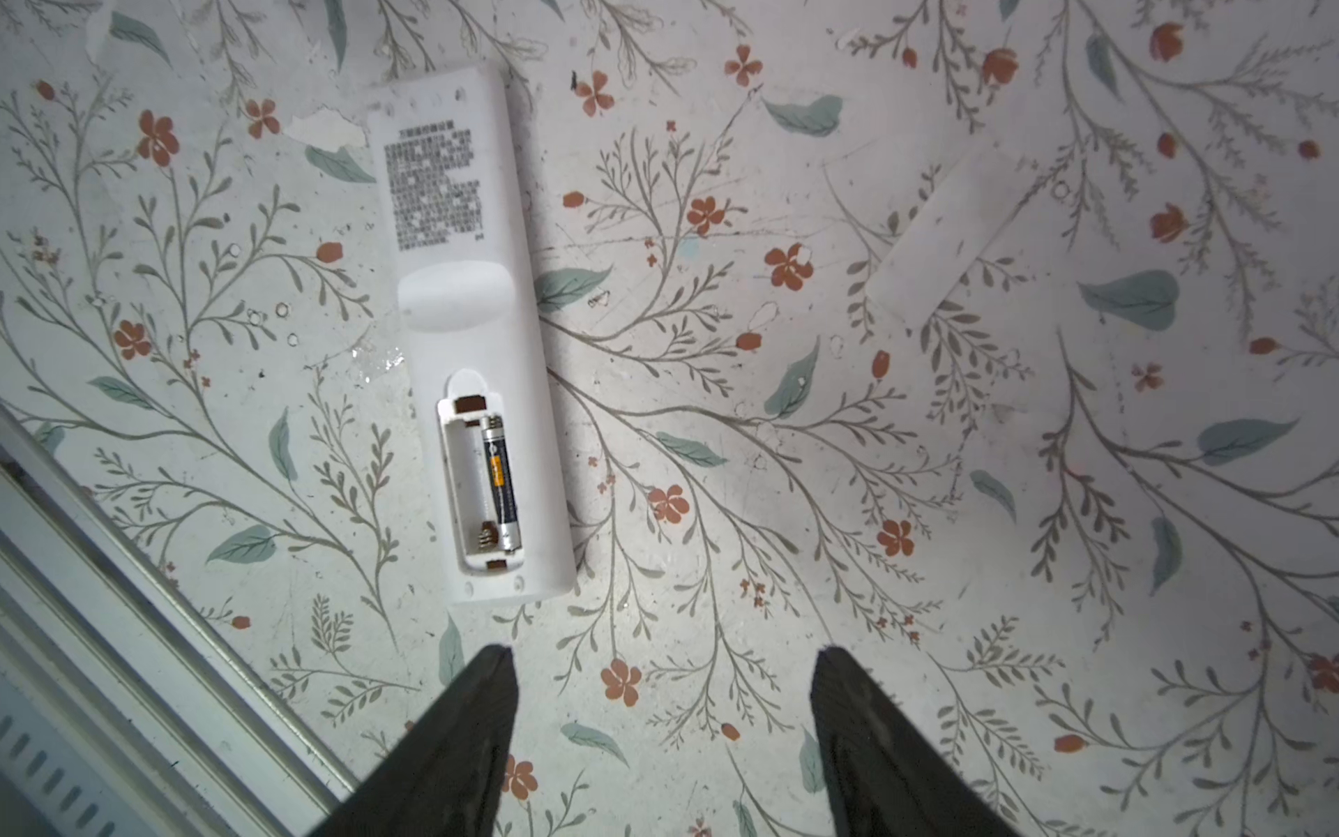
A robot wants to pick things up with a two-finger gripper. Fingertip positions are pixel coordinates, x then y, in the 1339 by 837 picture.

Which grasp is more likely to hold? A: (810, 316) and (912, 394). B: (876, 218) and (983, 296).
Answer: B

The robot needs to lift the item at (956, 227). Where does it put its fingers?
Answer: [[882, 163], [1004, 306]]

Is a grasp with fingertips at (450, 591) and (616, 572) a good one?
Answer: No

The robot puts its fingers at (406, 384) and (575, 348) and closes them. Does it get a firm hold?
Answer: Yes

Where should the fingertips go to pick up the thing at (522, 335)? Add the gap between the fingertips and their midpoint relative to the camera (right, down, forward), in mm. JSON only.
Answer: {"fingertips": [[400, 361], [574, 333]], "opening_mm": 70, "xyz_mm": [-69, -22, 180]}

